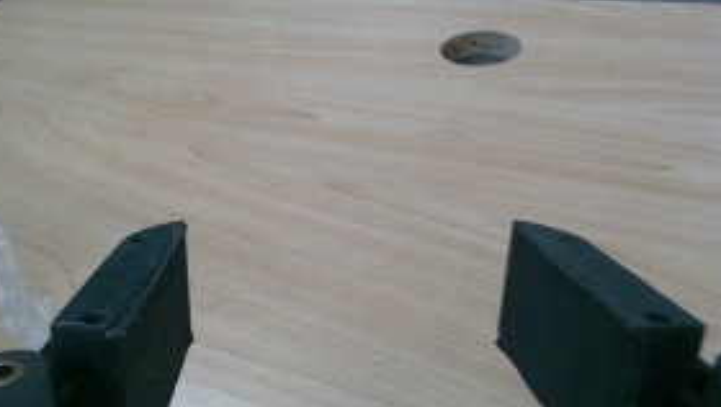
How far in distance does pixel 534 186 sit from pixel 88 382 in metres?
0.223

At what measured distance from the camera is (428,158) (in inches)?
11.08

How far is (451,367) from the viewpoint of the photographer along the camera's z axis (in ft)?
0.628

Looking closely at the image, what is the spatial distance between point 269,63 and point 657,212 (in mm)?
254

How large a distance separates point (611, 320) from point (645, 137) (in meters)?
0.227

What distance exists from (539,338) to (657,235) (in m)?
0.160

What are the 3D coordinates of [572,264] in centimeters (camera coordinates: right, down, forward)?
(3.2, 0.9, 8.8)

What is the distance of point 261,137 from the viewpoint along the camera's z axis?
1.023 ft

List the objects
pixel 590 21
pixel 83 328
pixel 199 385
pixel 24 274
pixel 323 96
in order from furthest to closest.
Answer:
1. pixel 590 21
2. pixel 323 96
3. pixel 24 274
4. pixel 199 385
5. pixel 83 328

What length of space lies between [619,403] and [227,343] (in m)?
0.158

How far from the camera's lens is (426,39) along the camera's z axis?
38.2 cm

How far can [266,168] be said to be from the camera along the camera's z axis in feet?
0.947

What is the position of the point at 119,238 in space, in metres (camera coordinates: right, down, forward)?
(-0.116, 0.017, 0.259)

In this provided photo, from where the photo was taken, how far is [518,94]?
318 millimetres

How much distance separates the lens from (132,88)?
379 mm

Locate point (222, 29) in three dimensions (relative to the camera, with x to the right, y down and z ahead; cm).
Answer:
(-11.1, -13.9, 44.3)

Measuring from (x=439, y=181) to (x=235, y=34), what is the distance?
0.244 meters

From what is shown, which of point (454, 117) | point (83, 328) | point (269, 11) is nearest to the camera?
point (83, 328)

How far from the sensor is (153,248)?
87 millimetres

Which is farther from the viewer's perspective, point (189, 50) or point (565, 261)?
point (189, 50)

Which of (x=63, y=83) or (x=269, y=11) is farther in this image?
(x=269, y=11)

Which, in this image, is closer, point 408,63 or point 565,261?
point 565,261

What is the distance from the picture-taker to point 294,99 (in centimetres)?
34.2
